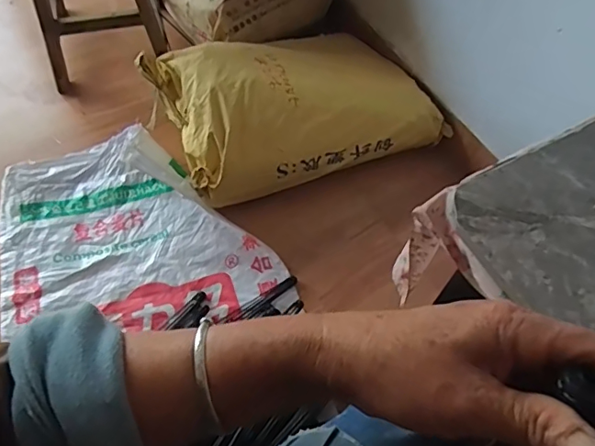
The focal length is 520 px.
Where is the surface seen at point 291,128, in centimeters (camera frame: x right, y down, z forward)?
(-1.4, -22.1, 120.8)

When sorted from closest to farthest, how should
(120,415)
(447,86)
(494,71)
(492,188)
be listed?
(120,415)
(492,188)
(494,71)
(447,86)

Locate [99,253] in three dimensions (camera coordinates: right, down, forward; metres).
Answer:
(-0.469, 0.073, 1.233)

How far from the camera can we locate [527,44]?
3.323ft

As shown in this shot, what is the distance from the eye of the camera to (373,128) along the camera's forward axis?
50.17 inches

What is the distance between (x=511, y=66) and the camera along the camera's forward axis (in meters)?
1.057

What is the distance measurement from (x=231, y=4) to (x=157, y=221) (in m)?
0.616

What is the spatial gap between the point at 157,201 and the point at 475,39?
0.840 meters

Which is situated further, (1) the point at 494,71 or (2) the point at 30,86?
(2) the point at 30,86

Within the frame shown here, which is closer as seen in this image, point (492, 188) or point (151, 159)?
point (492, 188)

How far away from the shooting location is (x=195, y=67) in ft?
3.990

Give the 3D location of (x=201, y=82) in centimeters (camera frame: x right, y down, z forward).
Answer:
(-21.9, -32.1, 118.4)

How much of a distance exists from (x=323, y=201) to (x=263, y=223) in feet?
0.528

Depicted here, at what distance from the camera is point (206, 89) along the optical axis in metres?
1.173

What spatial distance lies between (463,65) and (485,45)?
0.088 m

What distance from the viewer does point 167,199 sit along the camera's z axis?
1.317 m

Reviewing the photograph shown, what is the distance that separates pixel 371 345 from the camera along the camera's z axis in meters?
0.226

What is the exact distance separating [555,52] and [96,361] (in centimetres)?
101.2

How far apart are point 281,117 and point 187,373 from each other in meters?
1.008

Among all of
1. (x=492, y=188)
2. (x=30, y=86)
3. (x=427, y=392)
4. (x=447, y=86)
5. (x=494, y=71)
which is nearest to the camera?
(x=427, y=392)

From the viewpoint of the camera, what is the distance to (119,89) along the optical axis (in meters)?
1.522

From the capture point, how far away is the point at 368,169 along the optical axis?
1.319 metres

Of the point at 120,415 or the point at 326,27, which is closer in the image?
the point at 120,415
